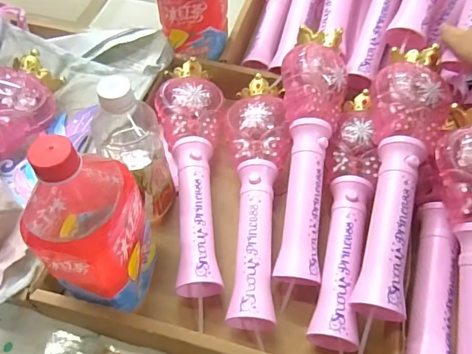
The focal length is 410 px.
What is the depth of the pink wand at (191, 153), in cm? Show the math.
Edges: (190, 57), (190, 298)
Real size: about 29.2 cm
Apparent size = 298 - 57 = 241 px
Distance = focal length * real size / apparent size = 410 * 29.2 / 241 = 49.7 cm
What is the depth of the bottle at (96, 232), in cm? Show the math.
Edges: (69, 139), (70, 293)
Real size: about 13.6 cm
Apparent size = sqrt((70 - 69)^2 + (293 - 139)^2) = 154 px
Distance = focal length * real size / apparent size = 410 * 13.6 / 154 = 36.2 cm
